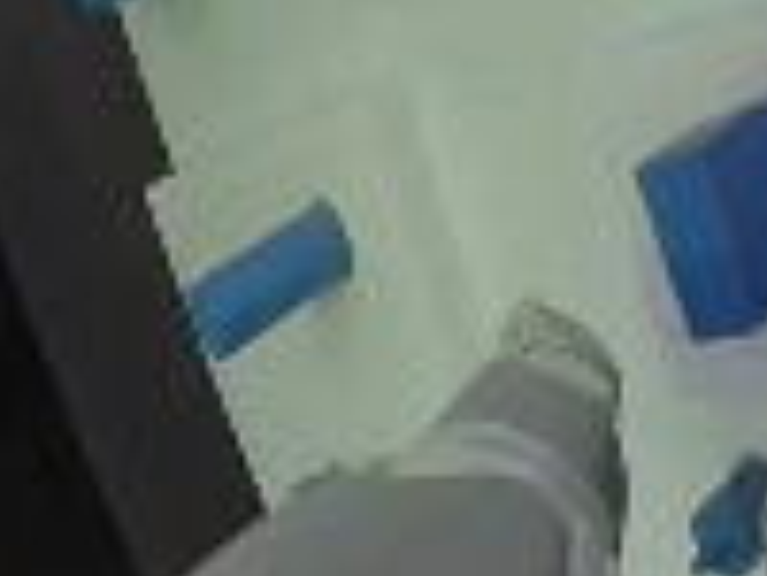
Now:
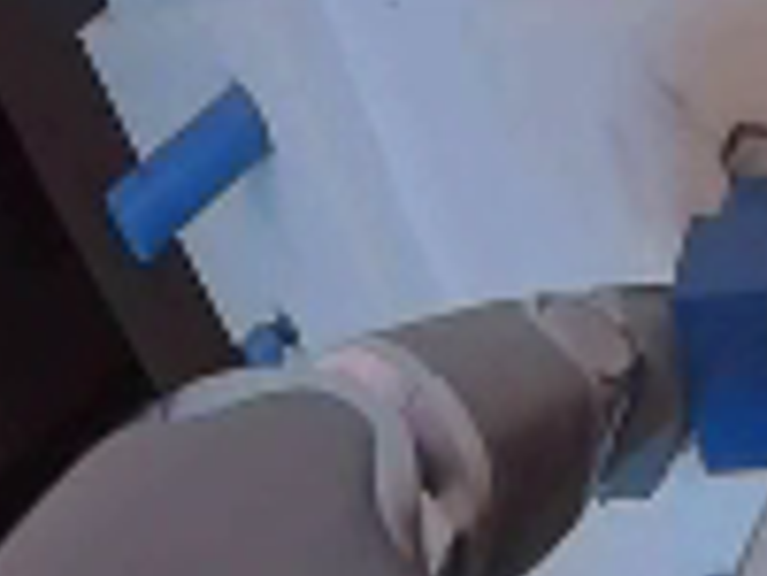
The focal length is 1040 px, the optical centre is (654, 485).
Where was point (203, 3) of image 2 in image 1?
[286, 134]
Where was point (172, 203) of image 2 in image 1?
[247, 312]
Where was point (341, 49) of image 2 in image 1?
[431, 166]
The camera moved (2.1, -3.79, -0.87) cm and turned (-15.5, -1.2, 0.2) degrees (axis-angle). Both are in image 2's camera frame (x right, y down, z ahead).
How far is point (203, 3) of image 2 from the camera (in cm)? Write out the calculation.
Match in image 1: (286, 134)
Lens distortion: too large to triangulate
Depth ~ 21.8 cm
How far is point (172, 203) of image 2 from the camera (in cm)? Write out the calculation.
Match in image 1: (247, 312)
Lens distortion: too large to triangulate
Depth ~ 21.3 cm
